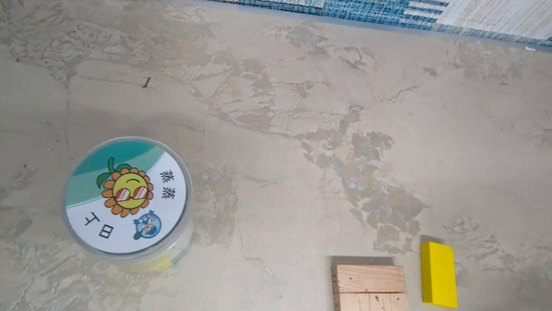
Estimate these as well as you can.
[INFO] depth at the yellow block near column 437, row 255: 31.4 cm
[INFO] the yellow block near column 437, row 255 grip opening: 3.6 cm
